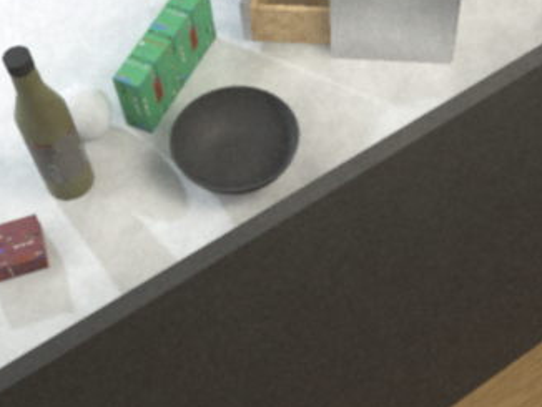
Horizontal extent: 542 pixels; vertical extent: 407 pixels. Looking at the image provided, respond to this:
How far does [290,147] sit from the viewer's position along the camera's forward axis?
1145mm

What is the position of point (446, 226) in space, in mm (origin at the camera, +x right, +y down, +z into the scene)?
(206, 27, 1122)

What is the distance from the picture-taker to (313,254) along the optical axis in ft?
3.185

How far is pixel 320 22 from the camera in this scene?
1.218 meters

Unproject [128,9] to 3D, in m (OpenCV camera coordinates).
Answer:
(-0.199, -0.272, 1.326)

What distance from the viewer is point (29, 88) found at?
3.292 ft

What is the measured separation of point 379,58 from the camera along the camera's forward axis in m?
1.240

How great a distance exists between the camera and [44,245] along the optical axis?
3.666ft

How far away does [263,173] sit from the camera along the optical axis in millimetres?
1154

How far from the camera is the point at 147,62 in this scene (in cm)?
114.5

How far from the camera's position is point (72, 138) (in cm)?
108.4

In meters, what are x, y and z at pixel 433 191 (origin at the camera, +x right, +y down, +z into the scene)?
(0.175, -0.013, 1.030)
